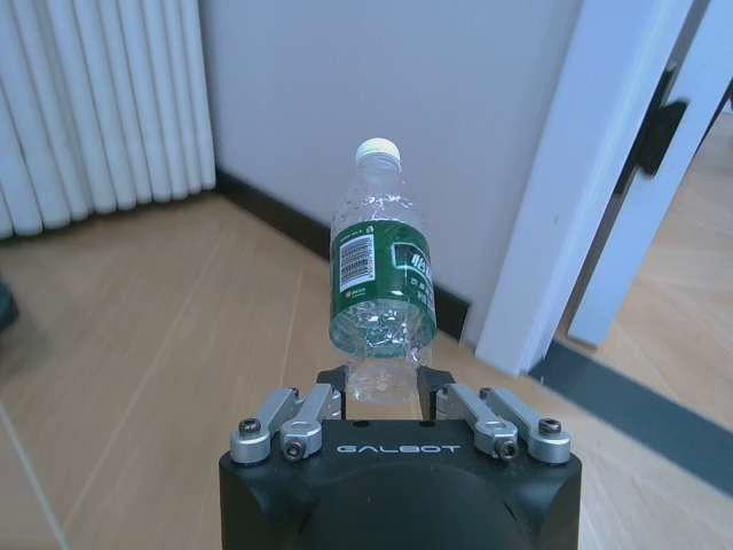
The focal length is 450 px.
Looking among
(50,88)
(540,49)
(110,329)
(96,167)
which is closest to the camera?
(540,49)

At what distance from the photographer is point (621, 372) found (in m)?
0.736

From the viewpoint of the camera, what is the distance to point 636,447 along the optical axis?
1.952 feet

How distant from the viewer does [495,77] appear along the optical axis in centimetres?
57.0

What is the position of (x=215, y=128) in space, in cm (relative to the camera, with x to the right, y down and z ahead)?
(-32.7, -33.7, 101.2)

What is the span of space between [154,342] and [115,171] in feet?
1.434

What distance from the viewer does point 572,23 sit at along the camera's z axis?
483 mm

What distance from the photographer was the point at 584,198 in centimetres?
53.5

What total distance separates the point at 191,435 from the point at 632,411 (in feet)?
2.011

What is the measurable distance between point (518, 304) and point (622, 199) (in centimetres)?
21.3

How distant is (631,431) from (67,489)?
2.289ft

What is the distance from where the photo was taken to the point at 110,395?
0.563m

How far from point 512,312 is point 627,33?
1.145ft

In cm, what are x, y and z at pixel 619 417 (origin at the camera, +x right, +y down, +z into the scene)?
(37.1, 20.1, 64.0)

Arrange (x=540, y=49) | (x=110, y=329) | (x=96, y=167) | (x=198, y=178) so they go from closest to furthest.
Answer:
(x=540, y=49), (x=110, y=329), (x=96, y=167), (x=198, y=178)

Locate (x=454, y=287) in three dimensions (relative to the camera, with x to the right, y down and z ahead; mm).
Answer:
(142, 14, 686)

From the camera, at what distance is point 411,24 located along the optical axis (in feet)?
2.049

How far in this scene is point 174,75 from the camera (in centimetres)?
89.0

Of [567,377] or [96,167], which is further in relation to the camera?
[96,167]

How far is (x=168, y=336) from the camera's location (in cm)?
66.6

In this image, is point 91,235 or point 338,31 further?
point 91,235

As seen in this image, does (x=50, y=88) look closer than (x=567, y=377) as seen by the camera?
No

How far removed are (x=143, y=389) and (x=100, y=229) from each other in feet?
1.625
